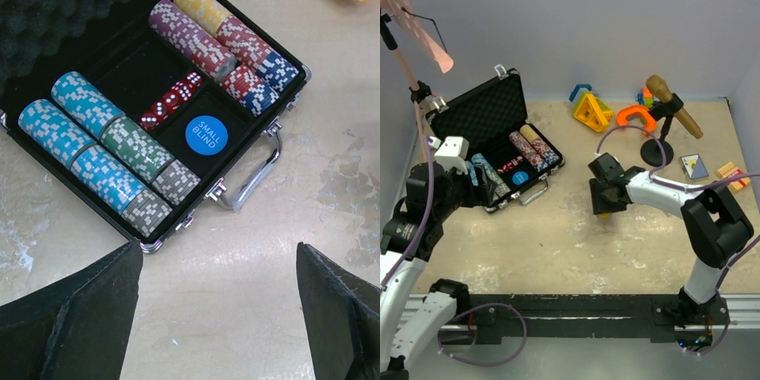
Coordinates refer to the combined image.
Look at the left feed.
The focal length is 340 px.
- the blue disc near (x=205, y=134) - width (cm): 5.0
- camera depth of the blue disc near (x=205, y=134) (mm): 399
